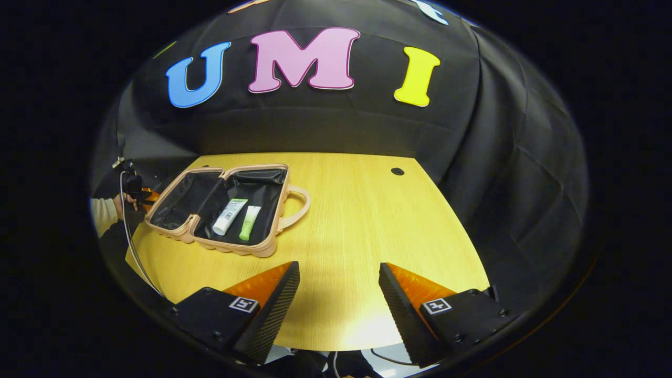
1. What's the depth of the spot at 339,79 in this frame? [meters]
0.432 m
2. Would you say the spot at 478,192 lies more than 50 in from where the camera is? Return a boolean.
false
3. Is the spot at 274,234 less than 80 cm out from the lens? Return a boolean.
true
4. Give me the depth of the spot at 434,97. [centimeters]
48.8 cm
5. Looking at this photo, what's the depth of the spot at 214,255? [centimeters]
30.9 cm
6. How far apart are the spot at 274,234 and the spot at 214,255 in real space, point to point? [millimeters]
194 mm
